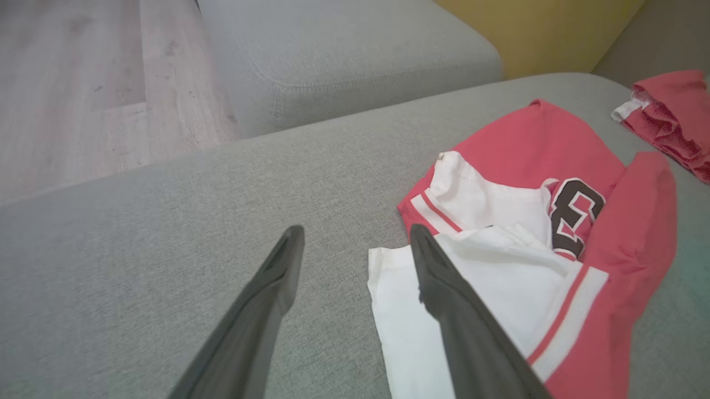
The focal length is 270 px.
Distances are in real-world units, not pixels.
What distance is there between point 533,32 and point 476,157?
54.8 centimetres

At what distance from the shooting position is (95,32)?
3.680 feet

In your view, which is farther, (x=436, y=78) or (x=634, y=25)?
(x=634, y=25)

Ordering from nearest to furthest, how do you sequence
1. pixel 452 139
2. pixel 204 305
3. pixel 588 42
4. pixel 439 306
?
pixel 439 306, pixel 204 305, pixel 452 139, pixel 588 42

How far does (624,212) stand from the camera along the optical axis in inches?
7.71

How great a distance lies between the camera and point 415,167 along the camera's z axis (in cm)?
26.5

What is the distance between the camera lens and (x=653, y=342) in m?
0.186

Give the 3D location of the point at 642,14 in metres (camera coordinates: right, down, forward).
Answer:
(0.693, -0.475, 0.596)

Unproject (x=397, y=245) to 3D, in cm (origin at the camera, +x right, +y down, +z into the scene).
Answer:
(3.3, 2.7, 20.8)

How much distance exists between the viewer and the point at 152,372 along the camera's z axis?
14.9cm

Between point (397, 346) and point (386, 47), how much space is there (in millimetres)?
495

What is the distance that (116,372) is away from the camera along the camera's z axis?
147 millimetres

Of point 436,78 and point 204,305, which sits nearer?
point 204,305

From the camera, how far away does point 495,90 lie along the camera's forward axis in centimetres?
40.8

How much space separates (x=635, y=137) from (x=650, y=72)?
1.648 feet

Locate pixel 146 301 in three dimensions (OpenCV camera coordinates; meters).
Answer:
(-0.136, 0.060, 0.172)

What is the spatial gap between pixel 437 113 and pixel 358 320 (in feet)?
0.908

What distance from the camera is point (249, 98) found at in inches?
18.13

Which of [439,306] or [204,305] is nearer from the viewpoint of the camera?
[439,306]

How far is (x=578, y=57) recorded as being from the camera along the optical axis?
24.86 inches

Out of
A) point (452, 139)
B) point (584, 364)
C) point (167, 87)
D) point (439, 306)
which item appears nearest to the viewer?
point (439, 306)

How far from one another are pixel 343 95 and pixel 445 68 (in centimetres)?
21.9

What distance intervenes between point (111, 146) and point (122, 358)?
0.851 metres
